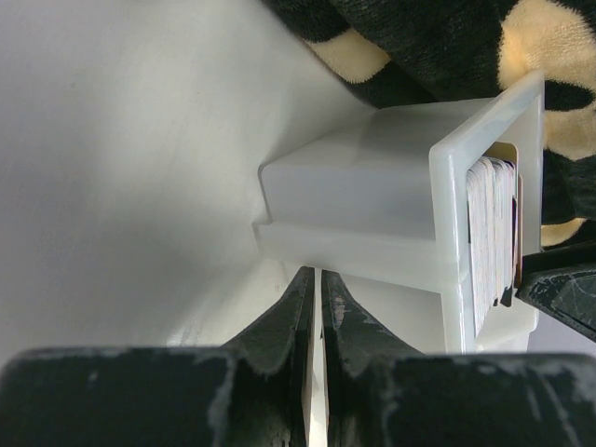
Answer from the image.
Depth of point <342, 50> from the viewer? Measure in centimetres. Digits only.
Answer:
16.0
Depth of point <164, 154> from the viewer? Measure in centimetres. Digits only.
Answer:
12.5
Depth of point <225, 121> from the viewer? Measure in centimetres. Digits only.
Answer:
14.1
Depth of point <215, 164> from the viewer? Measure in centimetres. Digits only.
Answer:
14.0
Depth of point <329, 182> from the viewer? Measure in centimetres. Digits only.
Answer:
13.5
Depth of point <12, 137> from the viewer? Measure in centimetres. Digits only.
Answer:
9.6
